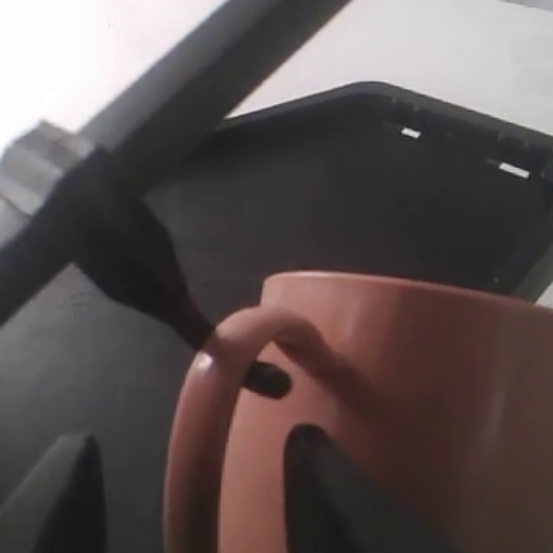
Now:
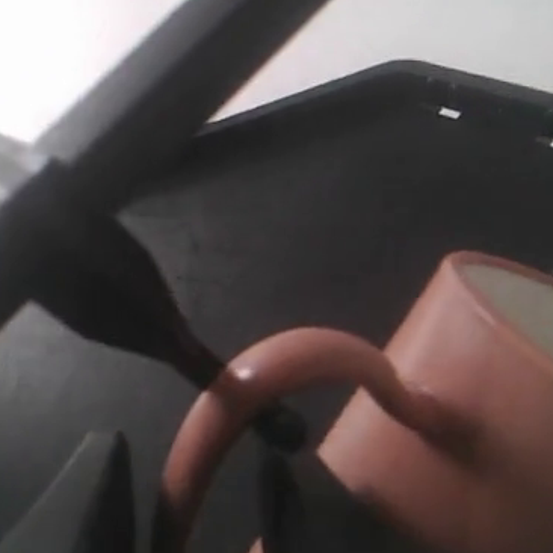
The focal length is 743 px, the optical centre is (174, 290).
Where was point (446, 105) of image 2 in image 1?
[408, 125]
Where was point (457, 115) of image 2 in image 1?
[417, 135]
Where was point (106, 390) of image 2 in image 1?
[86, 372]
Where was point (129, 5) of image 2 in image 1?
[108, 10]
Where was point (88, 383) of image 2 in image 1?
[68, 364]
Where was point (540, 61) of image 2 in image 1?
[494, 90]
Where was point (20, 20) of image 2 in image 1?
out of view
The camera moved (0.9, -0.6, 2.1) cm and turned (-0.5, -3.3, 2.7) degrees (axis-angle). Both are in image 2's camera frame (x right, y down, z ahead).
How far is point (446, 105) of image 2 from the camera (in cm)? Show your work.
Match in image 1: (408, 125)
Lens distortion: small
Corrected for the turn = (408, 125) rotated by (0.5, 3.3, -2.7) degrees = (448, 103)
Parallax in x = 448 - 446 = 2 px, too small to triangulate
Depth by eye: about 29.5 cm
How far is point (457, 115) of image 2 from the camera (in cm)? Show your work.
Match in image 1: (417, 135)
Lens distortion: small
Corrected for the turn = (417, 135) rotated by (0.5, 3.3, -2.7) degrees = (458, 112)
Parallax in y = 112 - 115 = -3 px, too small to triangulate
Depth by eye: about 29.3 cm
